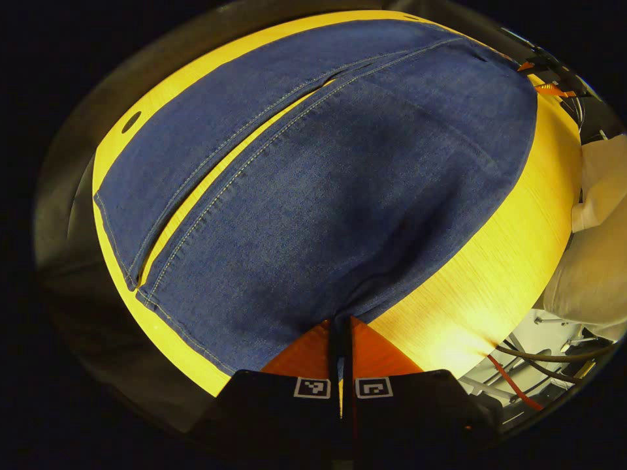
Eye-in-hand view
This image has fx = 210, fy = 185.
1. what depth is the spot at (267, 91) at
17.1 cm
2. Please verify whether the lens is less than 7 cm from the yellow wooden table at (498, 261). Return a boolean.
False
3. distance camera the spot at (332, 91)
15.8 cm
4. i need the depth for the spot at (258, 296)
15.3 cm
